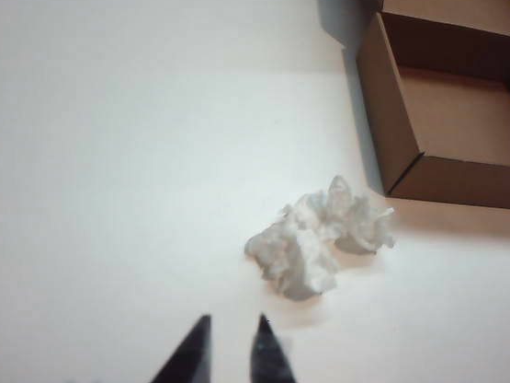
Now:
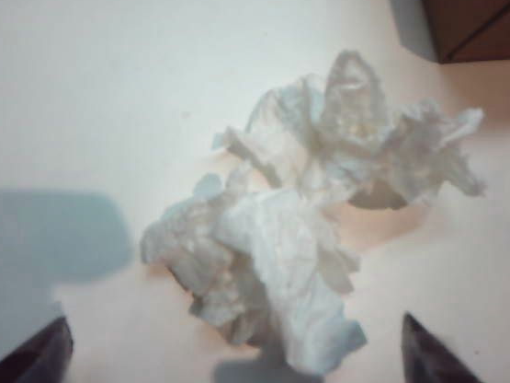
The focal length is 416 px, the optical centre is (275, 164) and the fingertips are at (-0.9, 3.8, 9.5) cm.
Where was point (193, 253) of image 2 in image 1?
[269, 244]
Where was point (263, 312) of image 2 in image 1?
[295, 272]
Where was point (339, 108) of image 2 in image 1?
[333, 197]
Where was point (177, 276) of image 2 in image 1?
[259, 259]
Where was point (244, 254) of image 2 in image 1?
[292, 242]
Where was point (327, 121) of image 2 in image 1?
[329, 204]
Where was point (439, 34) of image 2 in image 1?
[385, 182]
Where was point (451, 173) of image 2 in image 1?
[381, 235]
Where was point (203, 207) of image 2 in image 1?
[277, 225]
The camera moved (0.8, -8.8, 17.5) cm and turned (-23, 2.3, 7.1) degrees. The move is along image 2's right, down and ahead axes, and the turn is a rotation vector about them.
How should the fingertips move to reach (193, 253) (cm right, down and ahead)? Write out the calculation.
Match in image 1: (269, 244)
Lens distortion: small
With the camera's turn undone = (269, 244) rotated by (23, -2.3, -7.1) degrees = (252, 76)
Parallax in y = 76 - 253 = -177 px
Pixels from centre = 76 - 164 = -88 px
Depth = (focal length * move down - pixels from centre * move ahead) / parallax = (416 * (-8.8) - (-88) * 17.5) / (-177) = (-3660.8 - (-1540)) / (-177) = -2120.8 / (-177) = 12.0 cm
Right of the camera = (x - centre x) * depth / focal length = (193 - 275) * 12.0 / 416 = -2.4 cm
Down from the camera = (y - centre y) * depth / focal length = (253 - 164) * 12.0 / 416 = 2.6 cm
Offset = (right, down, depth) - fingertips = (-2.4, 2.6, 12.0) - (-0.9, 3.8, 9.5) = (-1.5, -1.2, 2.5) cm
If I closed now, would that point be between the fingertips? no
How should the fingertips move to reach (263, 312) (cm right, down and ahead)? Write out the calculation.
Match in image 1: (295, 272)
Lens distortion: small
With the camera's turn undone = (295, 272) rotated by (23, -2.3, -7.1) degrees = (280, 100)
Parallax in y = 100 - 312 = -212 px
Pixels from centre = 100 - 164 = -64 px
Depth = (focal length * move down - pixels from centre * move ahead) / parallax = (416 * (-8.8) - (-64) * 17.5) / (-212) = (-3660.8 - (-1120)) / (-212) = -2540.8 / (-212) = 12.0 cm
Right of the camera = (x - centre x) * depth / focal length = (263 - 275) * 12.0 / 416 = -0.3 cm
Down from the camera = (y - centre y) * depth / focal length = (312 - 164) * 12.0 / 416 = 4.3 cm
Offset = (right, down, depth) - fingertips = (-0.3, 4.3, 12.0) - (-0.9, 3.8, 9.5) = (0.6, 0.5, 2.5) cm
If I closed now, would that point be between the fingertips? no
